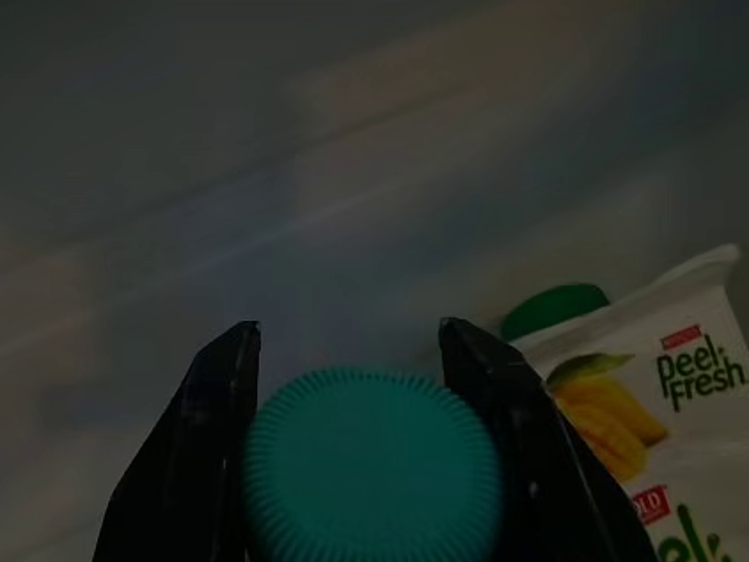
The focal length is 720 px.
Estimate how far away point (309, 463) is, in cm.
7.4
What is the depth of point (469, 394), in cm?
8.9
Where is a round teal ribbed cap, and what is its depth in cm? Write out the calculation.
Position in the image: (371, 470)
Edge pixels: (247, 511), (501, 511)
Span in pixels = 501 - 247 = 254 px
Actual span ≈ 2.5 cm
Depth = focal length × actual span / span in pixels = 720 × 2.5 / 254 = 7.1 cm
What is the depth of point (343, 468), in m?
0.074
